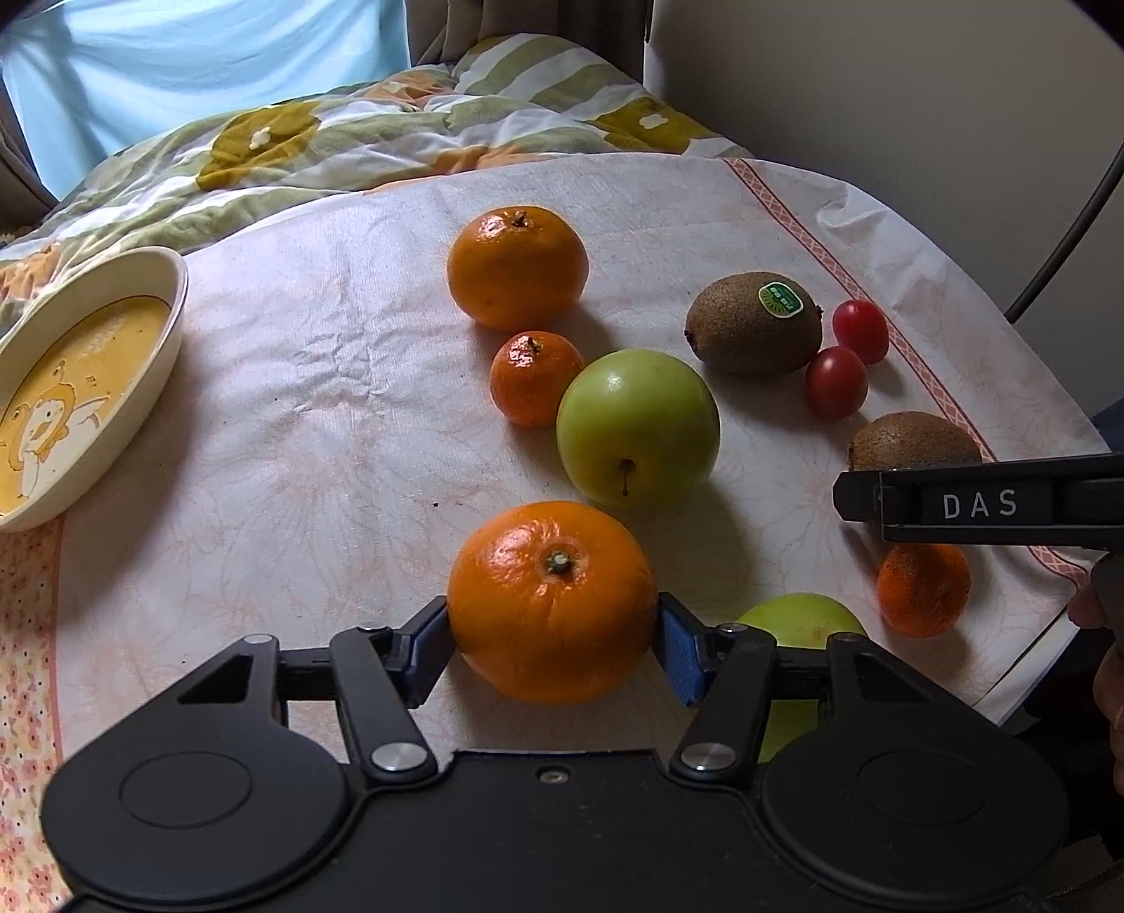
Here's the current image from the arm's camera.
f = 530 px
Input: If this camera image were flipped horizontally twice, which side of the kiwi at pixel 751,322 would the big round orange at pixel 552,590 be on: left or right?
a. left
b. right
Output: a
Input: If a hand at the photo's centre retreats from the kiwi, does it go right or left?
a. left
b. right
Output: a
Input: If two balls were rolled at equal speed straight from the camera, one to the big round orange at pixel 552,590 and one to the kiwi, which object would be hit first, the kiwi or the big round orange at pixel 552,590?
a. the kiwi
b. the big round orange
Output: b
Input: If the camera focused exactly on the big round orange at pixel 552,590, would the kiwi be blurred because it lies behind the focus or in front of the focus?
a. in front of the focus
b. behind the focus
Output: b
Input: Using the usual image convention with the origin at the top-left corner, which has a greater row index: the big round orange at pixel 552,590 or the green apple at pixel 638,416?
a. the big round orange
b. the green apple
Output: a
Input: Which of the green apple or the big round orange at pixel 552,590 would a wiper moving upward from the image's bottom border reach sooner?
a. the green apple
b. the big round orange
Output: b
